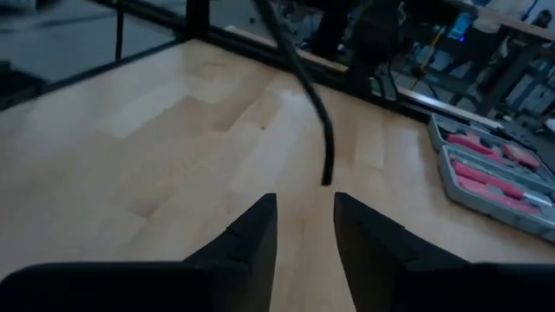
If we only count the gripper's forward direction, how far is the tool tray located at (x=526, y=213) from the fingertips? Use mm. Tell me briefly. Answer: 214 millimetres from the fingertips.
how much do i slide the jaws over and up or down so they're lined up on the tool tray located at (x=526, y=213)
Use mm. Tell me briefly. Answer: That's 304 millimetres to the right and 136 millimetres down.
